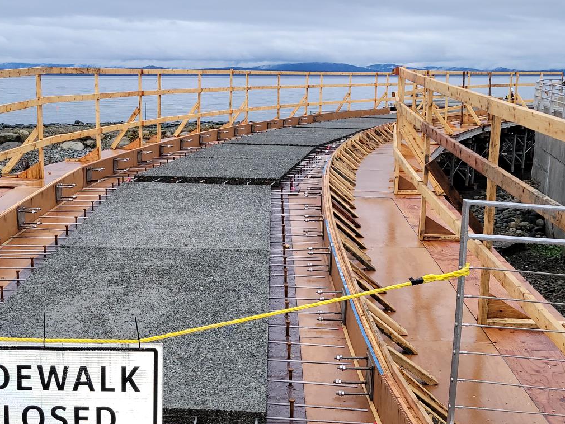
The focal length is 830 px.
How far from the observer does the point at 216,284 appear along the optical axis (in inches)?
242

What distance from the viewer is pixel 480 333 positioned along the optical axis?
706cm

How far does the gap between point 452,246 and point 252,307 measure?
4.69m

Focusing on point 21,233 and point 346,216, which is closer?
point 21,233

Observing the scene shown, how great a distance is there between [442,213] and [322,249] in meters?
1.17

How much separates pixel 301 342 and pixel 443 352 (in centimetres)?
151

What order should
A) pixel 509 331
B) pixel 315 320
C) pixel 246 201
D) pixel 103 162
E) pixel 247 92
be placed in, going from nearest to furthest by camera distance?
1. pixel 315 320
2. pixel 509 331
3. pixel 246 201
4. pixel 103 162
5. pixel 247 92

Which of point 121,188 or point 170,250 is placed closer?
point 170,250

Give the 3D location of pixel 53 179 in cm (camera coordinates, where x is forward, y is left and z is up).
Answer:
(1055, 294, 43)

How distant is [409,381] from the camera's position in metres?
5.20

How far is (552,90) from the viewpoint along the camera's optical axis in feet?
95.0

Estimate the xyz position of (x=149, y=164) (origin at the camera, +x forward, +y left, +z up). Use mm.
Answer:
(13366, 2144, 763)

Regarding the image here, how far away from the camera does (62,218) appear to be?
911cm

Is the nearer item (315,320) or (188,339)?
(188,339)

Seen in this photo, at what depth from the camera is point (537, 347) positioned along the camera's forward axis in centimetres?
683

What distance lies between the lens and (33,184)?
10194 millimetres

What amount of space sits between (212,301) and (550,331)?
216 cm

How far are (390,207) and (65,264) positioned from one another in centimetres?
635

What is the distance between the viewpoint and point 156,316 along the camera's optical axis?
5.35 metres

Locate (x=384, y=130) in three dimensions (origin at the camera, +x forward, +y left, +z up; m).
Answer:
(22.25, -2.60, 2.10)

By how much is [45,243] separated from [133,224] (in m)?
0.91

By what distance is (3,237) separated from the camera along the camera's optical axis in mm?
7843

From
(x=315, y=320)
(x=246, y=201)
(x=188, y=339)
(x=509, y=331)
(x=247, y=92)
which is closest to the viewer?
(x=188, y=339)
